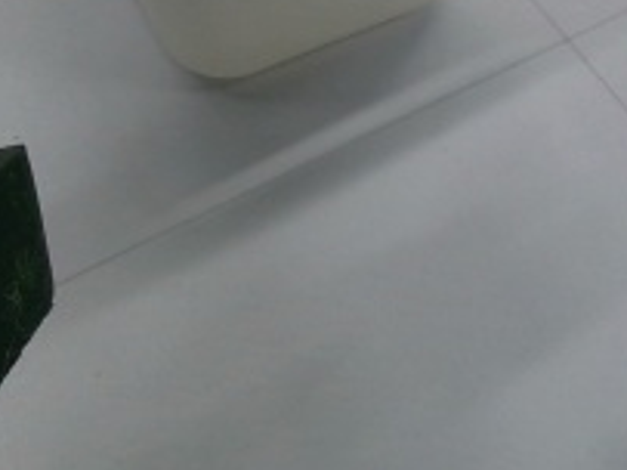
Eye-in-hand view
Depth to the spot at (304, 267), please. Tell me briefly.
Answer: 16.7 centimeters.
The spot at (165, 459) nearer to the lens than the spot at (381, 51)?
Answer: yes
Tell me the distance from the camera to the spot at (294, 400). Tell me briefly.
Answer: It's 15.4 centimeters away.
